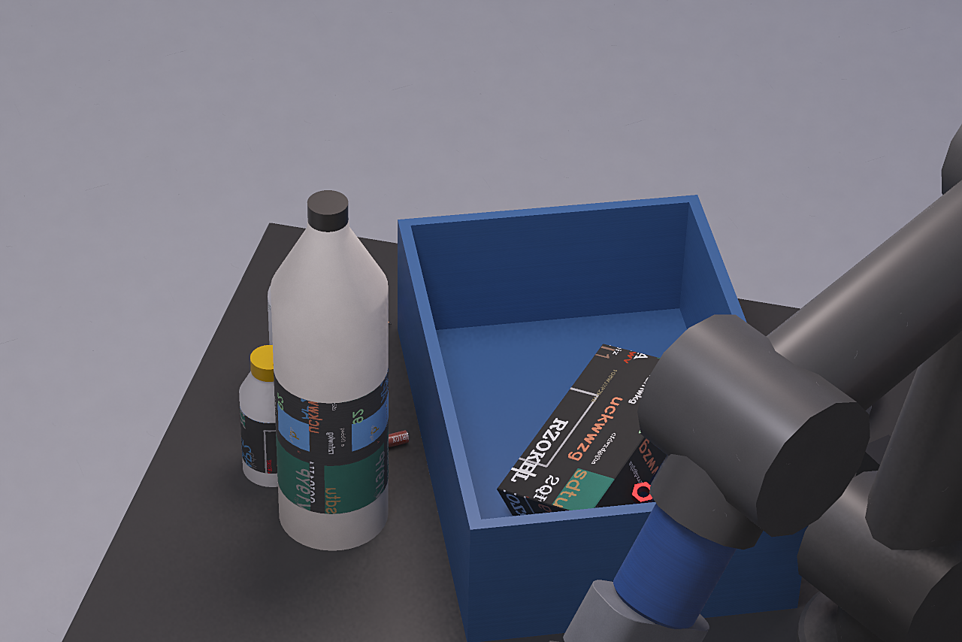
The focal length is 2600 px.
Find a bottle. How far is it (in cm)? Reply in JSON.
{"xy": [331, 383], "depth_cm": 195.0}
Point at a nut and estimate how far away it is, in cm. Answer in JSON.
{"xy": [641, 489], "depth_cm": 204.2}
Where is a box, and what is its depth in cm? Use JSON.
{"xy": [588, 442], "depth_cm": 206.2}
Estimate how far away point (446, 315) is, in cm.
226.2
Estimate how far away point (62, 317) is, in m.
3.225
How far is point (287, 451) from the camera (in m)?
2.014
